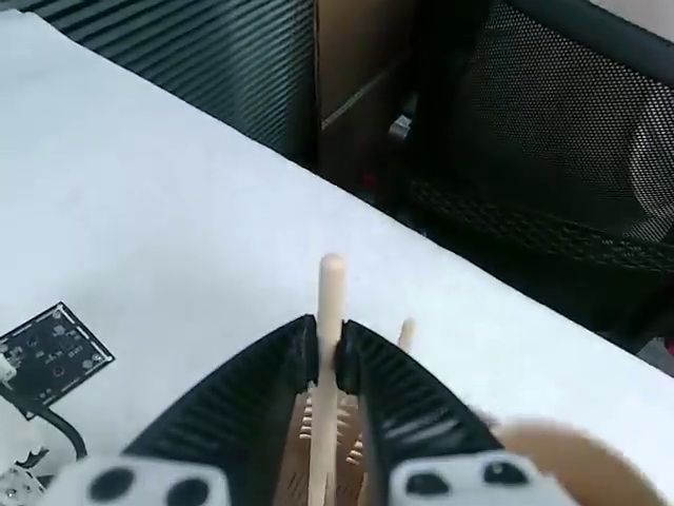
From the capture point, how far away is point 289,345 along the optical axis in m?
0.119

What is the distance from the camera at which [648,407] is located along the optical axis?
361 mm

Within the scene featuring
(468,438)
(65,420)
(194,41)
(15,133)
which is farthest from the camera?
(194,41)

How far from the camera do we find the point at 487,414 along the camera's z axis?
340mm

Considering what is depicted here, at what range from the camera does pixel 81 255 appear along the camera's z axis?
0.356 meters

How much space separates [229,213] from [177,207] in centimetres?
4.2

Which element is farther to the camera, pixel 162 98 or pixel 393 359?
pixel 162 98

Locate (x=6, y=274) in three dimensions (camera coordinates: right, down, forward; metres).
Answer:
(-0.244, 0.015, 0.340)

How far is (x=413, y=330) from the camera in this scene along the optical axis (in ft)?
1.183

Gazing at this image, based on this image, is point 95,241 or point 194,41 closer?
point 95,241

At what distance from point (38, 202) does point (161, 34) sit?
517 millimetres

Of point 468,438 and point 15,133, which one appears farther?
point 15,133

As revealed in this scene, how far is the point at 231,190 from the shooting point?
1.361 ft

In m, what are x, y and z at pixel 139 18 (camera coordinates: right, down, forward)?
(-0.321, -0.360, 0.731)

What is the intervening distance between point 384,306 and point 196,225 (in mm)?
167

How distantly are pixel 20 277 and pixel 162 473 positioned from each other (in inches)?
13.20

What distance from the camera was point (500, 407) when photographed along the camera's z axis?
344 mm

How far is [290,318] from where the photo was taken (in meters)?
0.356

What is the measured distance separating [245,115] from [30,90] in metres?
0.645

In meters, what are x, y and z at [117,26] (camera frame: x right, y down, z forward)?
(-0.342, -0.335, 0.705)

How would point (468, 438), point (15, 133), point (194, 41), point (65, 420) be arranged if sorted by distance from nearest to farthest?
point (468, 438), point (65, 420), point (15, 133), point (194, 41)

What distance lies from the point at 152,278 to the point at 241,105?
774mm

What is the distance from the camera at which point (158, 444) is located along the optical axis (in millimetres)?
84
